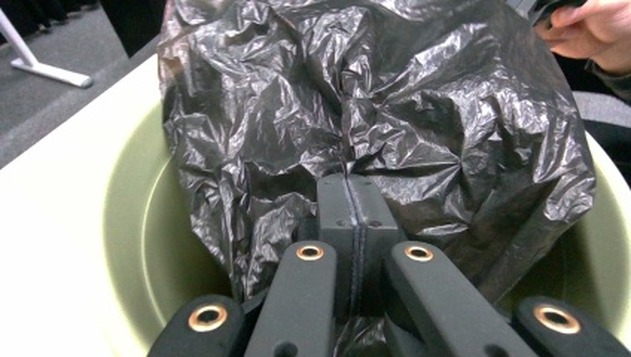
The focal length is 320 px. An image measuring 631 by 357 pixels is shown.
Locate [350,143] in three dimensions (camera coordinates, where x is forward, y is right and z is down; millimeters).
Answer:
(120, 13, -13)

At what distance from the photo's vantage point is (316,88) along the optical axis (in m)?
0.144

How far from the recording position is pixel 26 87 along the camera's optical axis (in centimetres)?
158.4

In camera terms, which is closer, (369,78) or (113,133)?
(369,78)

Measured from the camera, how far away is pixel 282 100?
0.464ft

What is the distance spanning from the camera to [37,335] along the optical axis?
27.4 centimetres

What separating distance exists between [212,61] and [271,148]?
5.5 cm

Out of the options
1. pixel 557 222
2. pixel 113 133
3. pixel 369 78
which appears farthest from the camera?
pixel 113 133

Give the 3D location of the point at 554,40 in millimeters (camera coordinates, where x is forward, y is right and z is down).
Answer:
(281, 210, -121)

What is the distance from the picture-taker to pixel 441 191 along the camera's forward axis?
0.102m

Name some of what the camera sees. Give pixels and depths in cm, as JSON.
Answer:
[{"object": "bag", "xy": [372, 118], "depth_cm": 12.6}]

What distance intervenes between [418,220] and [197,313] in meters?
0.072

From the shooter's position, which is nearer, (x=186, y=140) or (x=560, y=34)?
(x=186, y=140)

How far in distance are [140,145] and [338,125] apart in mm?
93

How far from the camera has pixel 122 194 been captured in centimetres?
13.9

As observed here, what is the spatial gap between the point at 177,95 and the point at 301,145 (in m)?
0.068

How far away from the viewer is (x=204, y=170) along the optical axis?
0.433ft

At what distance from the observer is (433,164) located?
106mm
